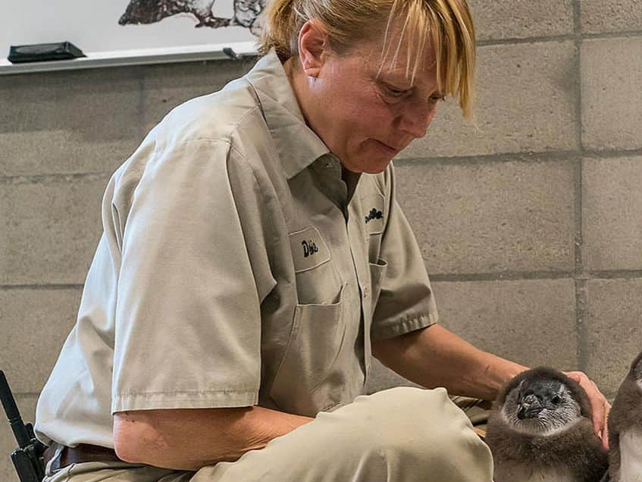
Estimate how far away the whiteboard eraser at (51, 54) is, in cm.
244.7
